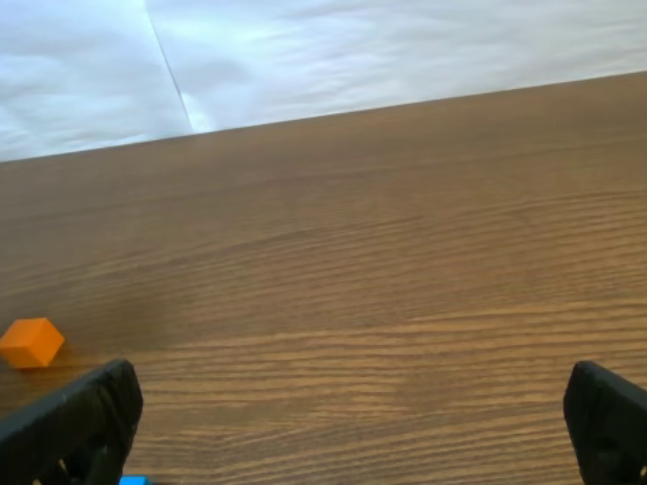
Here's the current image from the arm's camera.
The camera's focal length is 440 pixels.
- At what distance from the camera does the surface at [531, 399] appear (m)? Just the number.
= 0.251
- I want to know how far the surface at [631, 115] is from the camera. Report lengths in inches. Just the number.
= 19.1
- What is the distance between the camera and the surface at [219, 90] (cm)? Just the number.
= 60.8
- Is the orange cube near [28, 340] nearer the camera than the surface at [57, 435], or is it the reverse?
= surface at [57, 435]
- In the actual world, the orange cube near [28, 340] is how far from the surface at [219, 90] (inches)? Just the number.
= 15.7
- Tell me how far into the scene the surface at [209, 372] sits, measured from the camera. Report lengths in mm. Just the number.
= 311
